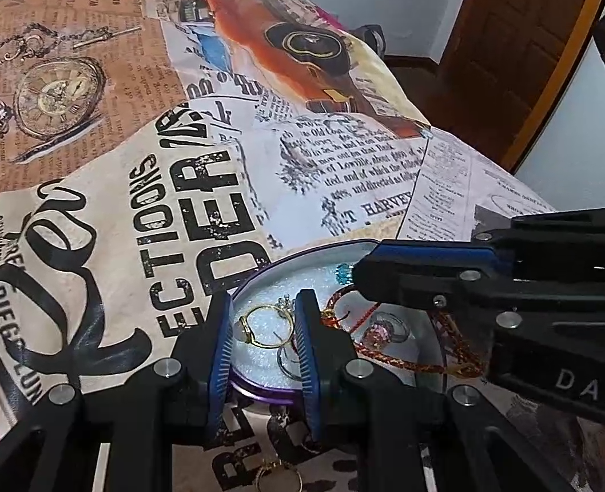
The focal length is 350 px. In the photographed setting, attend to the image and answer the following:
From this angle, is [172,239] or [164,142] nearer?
[172,239]

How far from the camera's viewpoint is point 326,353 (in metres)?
0.091

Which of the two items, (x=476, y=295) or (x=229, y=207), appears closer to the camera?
(x=476, y=295)

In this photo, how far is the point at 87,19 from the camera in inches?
14.29

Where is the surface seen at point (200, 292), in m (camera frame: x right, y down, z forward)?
(-0.052, 0.025, 0.175)

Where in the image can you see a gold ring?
(263,325)

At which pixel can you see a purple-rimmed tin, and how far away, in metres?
(260, 395), 0.127 metres

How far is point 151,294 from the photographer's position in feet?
0.535

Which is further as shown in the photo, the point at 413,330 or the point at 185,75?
the point at 185,75

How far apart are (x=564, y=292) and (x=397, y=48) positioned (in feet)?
6.933

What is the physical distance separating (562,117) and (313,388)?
1.254 meters

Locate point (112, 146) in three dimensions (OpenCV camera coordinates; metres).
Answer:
(-0.195, -0.100, 0.315)

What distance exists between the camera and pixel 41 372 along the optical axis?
13.7 cm

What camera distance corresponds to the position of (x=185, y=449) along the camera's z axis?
118 millimetres

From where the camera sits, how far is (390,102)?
1.765 feet

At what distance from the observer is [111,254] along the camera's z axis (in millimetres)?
167

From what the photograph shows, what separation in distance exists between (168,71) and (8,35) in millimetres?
263

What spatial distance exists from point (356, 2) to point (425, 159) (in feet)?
5.133

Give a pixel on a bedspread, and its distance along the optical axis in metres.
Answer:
(128, 211), 0.184 metres

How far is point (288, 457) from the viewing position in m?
0.129
